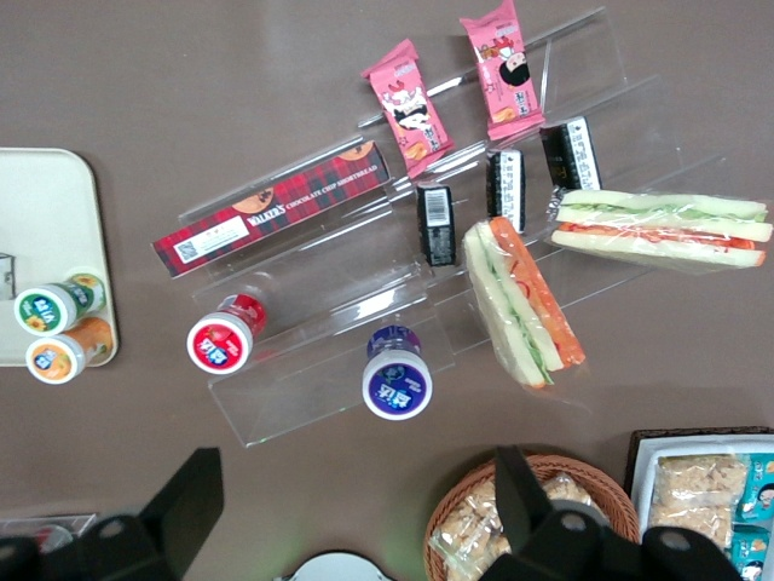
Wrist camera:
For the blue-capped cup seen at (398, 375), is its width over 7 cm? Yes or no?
no
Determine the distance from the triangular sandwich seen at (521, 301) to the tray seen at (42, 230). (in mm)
556 mm
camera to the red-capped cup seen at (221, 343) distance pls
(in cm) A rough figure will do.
41 cm
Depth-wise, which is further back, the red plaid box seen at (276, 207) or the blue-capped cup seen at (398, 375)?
the red plaid box
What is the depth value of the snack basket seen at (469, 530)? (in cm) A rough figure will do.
60 cm
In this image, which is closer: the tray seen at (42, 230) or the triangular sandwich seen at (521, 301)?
the triangular sandwich
